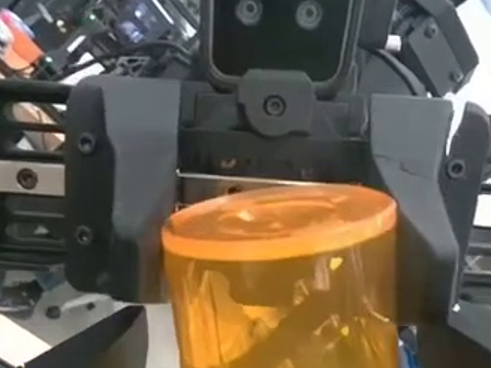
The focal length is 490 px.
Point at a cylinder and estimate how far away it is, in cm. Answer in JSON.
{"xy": [280, 252], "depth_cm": 7.1}
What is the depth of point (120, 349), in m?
0.086
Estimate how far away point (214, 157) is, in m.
0.149
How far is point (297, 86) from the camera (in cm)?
14.6
